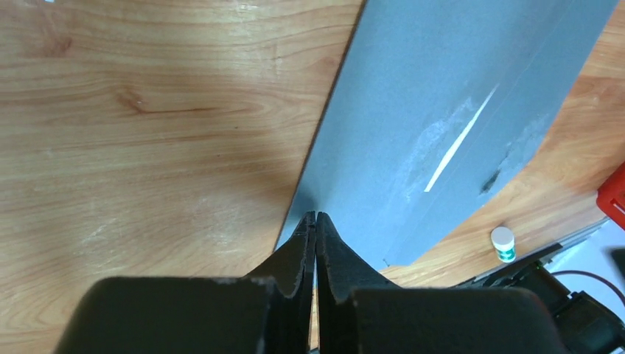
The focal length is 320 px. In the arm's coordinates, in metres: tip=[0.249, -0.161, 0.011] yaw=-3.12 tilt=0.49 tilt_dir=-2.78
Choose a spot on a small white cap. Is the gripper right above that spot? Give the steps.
Small white cap: at (502, 236)
Where the gripper would land: (311, 211)
Error right in the image ≈ 0.209 m
Error up in the image ≈ -0.136 m
Image right, in the arm's axes = (cos(yaw), sin(yaw)) = (cos(-3.12), sin(-3.12)) = (-1.000, -0.022)
Image up, in the arm's axes = (-sin(yaw), cos(yaw)) = (0.022, -1.000)
Move = error right * image right + error up * image up = 0.209 * (-1.000, -0.022) + (-0.136) * (0.022, -1.000) = (-0.212, 0.131) m
New position = tip + move = (0.249, -0.161) + (-0.212, 0.131) = (0.037, -0.030) m
Length of the move = sqrt((-0.212)^2 + 0.131^2) = 0.249 m
Lined up (within 0.02 m)? 0.249 >= 0.02, so no
